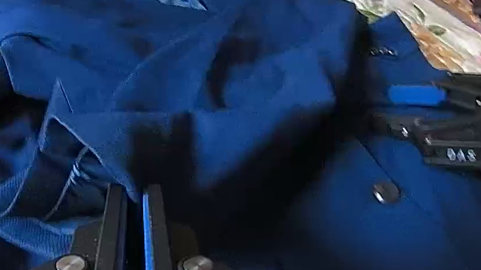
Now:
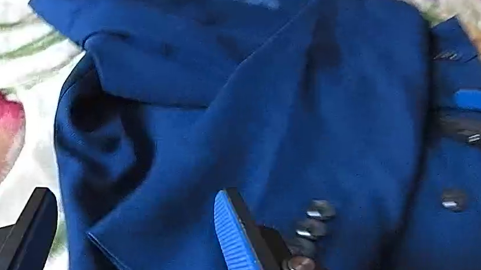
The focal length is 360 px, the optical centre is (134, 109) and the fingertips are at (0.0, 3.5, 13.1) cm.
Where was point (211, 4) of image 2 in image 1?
[133, 8]
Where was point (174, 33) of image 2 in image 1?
[88, 35]
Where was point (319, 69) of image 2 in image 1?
[231, 66]
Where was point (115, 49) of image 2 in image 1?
[25, 51]
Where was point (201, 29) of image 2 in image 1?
[117, 31]
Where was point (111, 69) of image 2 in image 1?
[21, 70]
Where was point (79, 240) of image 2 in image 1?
out of view
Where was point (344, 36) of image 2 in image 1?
[268, 34]
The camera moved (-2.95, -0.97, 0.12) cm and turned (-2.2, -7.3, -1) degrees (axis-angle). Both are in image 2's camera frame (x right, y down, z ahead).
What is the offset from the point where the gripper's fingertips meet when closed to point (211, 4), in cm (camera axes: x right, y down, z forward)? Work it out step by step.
In image 1: (133, 8)
Lens distortion: too large to triangulate
Depth by eye ≈ 31.2 cm
Right of the camera ≈ 6.9 cm
Down from the camera ≈ -9.5 cm
From the fingertips = (right, down, depth) − fingertips = (6.9, -9.5, 31.2) − (0.0, 3.5, 13.1) = (6.9, -13.0, 18.1) cm
Is that point where the fingertips would close? no
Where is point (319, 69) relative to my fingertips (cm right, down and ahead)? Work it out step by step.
In image 1: (231, 66)
Lens distortion: too large to triangulate
Depth by eye ≈ 23.1 cm
Right of the camera ≈ 13.1 cm
Down from the camera ≈ -2.8 cm
From the fingertips = (right, down, depth) − fingertips = (13.1, -2.8, 23.1) − (0.0, 3.5, 13.1) = (13.1, -6.3, 10.0) cm
Is that point where the fingertips would close? no
